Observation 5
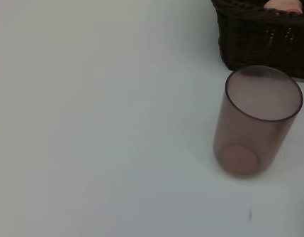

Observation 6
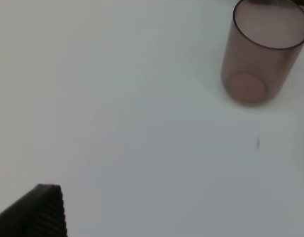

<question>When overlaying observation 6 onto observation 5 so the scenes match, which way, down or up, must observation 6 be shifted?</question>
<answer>down</answer>
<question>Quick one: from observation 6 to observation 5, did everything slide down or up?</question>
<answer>down</answer>
